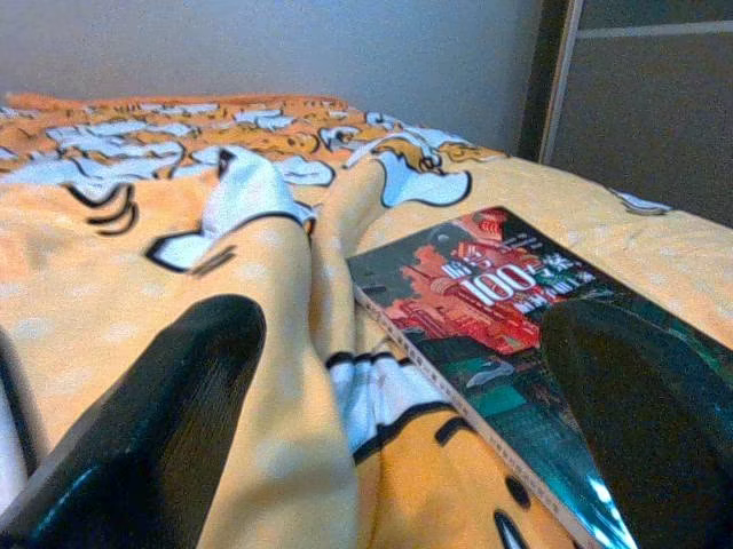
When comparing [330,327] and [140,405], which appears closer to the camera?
[140,405]

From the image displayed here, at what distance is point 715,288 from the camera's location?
307 mm

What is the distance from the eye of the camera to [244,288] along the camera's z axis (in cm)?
18.3

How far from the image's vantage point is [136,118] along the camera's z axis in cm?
91.7

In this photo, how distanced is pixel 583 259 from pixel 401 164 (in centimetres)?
24.0

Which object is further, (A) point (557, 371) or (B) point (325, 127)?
(B) point (325, 127)

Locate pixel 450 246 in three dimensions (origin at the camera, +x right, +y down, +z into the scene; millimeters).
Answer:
(53, -18, 320)

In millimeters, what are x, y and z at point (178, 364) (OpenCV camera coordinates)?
(-30, 14, 70)

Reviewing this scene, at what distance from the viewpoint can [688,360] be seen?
0.071 m

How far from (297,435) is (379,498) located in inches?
2.18

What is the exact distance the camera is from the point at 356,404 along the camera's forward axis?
0.203 meters

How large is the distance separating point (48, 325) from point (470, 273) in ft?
0.728

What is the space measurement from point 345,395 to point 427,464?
4.6cm

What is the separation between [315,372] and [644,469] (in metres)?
0.111

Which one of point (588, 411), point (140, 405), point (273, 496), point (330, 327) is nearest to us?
point (140, 405)

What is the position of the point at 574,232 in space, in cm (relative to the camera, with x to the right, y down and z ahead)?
(16.2, -3.2, 37.5)

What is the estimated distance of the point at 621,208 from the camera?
43.9 centimetres

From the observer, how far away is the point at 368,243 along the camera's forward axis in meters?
0.334

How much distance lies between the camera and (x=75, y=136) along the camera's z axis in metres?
0.738

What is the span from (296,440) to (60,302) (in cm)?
12.8

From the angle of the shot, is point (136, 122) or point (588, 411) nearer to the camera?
point (588, 411)

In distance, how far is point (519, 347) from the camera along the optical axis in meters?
0.240

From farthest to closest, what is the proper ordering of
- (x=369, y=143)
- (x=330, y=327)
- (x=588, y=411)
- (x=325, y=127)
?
(x=325, y=127), (x=369, y=143), (x=330, y=327), (x=588, y=411)
